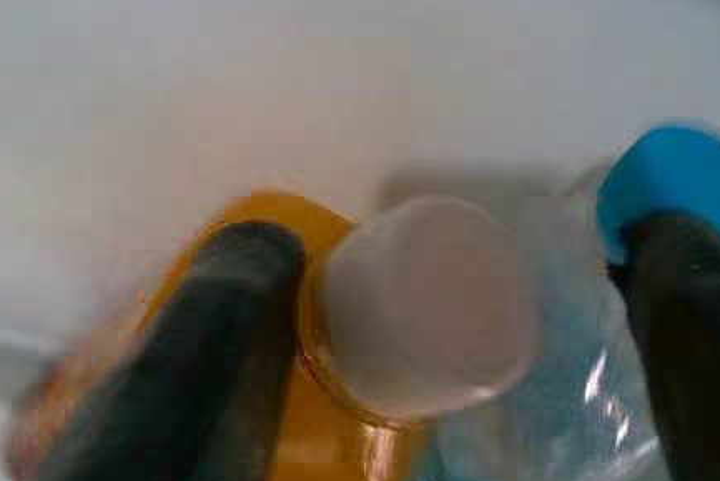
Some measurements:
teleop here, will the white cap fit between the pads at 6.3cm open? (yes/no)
Yes.
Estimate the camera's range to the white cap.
It's roughly 7.9cm from the lens.
